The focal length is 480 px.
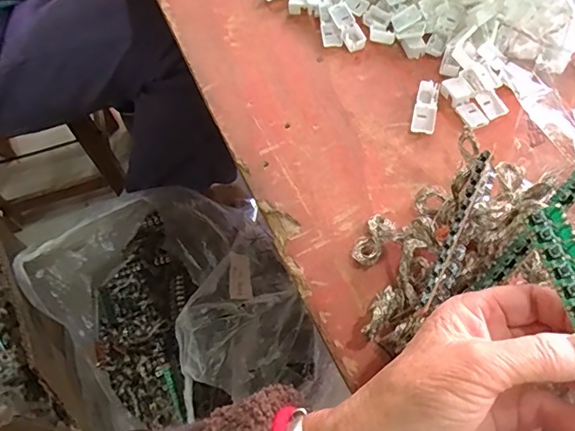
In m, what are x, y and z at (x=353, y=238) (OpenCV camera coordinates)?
(0.050, 0.017, 0.355)

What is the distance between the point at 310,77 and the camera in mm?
463

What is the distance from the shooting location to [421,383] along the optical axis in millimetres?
203

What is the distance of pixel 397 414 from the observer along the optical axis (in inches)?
8.05

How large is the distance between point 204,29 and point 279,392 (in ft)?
1.354

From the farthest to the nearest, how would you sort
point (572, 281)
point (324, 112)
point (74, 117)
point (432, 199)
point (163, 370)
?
point (74, 117)
point (163, 370)
point (324, 112)
point (432, 199)
point (572, 281)

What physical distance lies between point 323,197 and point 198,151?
0.541 metres

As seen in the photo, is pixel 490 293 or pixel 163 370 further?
pixel 163 370

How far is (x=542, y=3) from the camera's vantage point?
45.5 centimetres

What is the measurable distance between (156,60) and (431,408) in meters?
0.663

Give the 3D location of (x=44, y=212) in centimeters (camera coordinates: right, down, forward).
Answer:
(-51.2, -0.7, 106.0)

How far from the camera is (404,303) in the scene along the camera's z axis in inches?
12.24

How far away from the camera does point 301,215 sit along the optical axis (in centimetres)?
37.2

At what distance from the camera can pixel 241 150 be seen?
414mm

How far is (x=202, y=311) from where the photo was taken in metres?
0.618

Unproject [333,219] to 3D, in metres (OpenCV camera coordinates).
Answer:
(0.036, 0.003, 0.367)

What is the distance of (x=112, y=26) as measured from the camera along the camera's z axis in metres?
0.711

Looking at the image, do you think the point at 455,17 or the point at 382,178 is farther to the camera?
the point at 455,17

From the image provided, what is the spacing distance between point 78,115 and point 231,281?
39.1 centimetres

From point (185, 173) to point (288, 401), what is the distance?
702 mm

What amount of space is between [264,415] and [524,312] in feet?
0.466

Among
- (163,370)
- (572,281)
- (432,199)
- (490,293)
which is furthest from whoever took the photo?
(163,370)

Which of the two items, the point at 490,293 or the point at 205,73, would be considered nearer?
the point at 490,293
